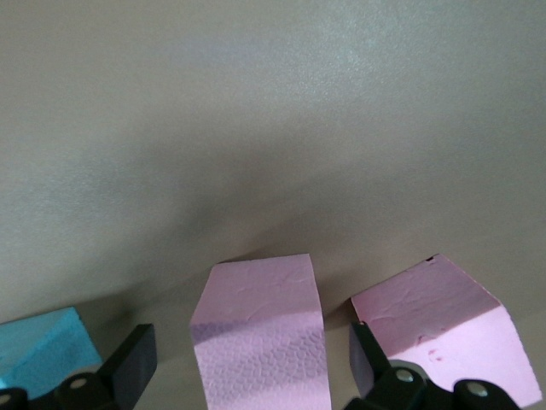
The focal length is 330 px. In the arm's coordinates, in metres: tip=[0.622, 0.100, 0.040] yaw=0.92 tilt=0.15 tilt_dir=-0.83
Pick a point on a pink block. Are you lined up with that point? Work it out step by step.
Pink block: pixel (257, 326)
Spot straight below the gripper: (253, 326)
Offset right in the image ≈ 0.003 m
Offset up in the image ≈ 0.014 m
Image right, in the arm's axes = (cos(yaw), sin(yaw)) = (cos(0.92), sin(0.92)) = (0.606, 0.796)
Image up, in the arm's axes = (-sin(yaw), cos(yaw)) = (-0.796, 0.606)
Move = offset right × image right + offset up × image up = 0.003 × (0.606, 0.796) + 0.014 × (-0.796, 0.606) = (-0.009, 0.011) m
Target = tip + move = (0.622, 0.100) + (-0.009, 0.011) = (0.613, 0.111) m
Distance to move = √((-0.009)² + 0.011²) = 0.014 m
Lined up (within 0.02 m)? 0.014 < 0.02, so yes
